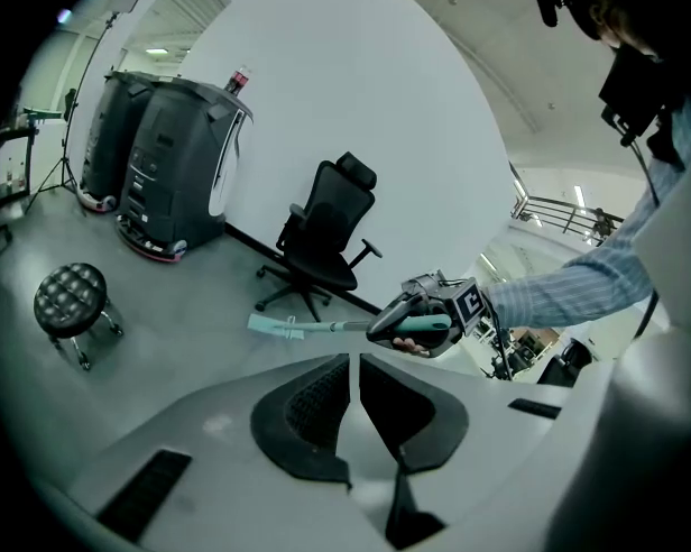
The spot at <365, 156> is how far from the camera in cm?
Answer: 114.7 centimeters
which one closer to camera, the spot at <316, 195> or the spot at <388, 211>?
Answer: The spot at <316, 195>
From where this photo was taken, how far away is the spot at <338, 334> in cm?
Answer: 130.3 centimeters
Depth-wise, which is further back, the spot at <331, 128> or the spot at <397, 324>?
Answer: The spot at <331, 128>
